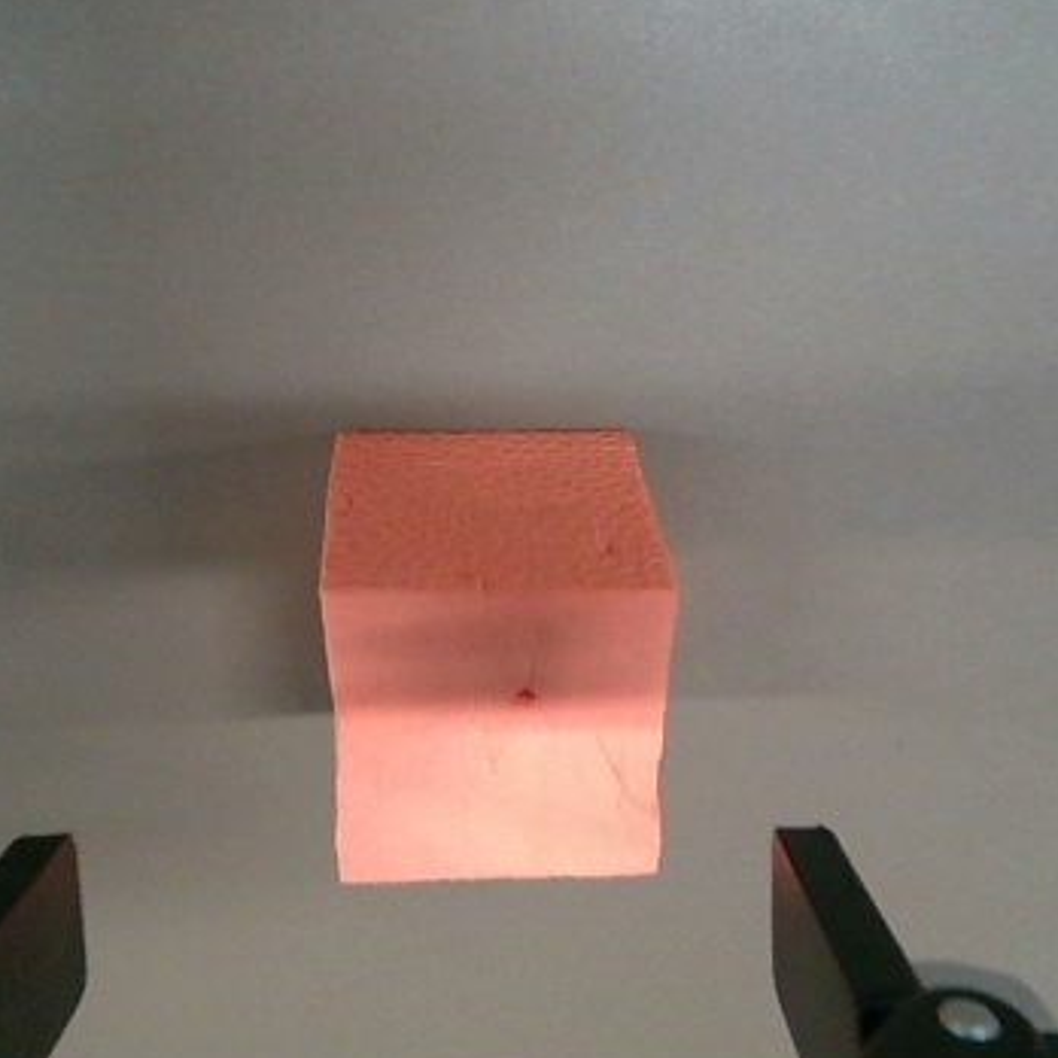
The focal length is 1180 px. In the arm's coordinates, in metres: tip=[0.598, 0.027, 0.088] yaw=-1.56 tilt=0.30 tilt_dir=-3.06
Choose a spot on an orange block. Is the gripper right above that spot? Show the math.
Orange block: pixel (503, 594)
Going straight down, the gripper lands at: (433, 704)
Error right in the image ≈ 0.011 m
Error up in the image ≈ 0.020 m
Image right, in the arm's axes = (cos(yaw), sin(yaw)) = (cos(-1.56), sin(-1.56)) = (0.011, -1.000)
Image up, in the arm's axes = (-sin(yaw), cos(yaw)) = (1.000, 0.011)
Move = error right · image right + error up · image up = 0.011 · (0.011, -1.000) + 0.020 · (1.000, 0.011) = (0.020, -0.011) m
Goal = tip + move = (0.598, 0.027) + (0.020, -0.011) = (0.618, 0.016) m
Distance to move = √(0.020² + (-0.011)²) = 0.023 m
Lined up (within 0.02 m)? 0.023 ≥ 0.02, so no
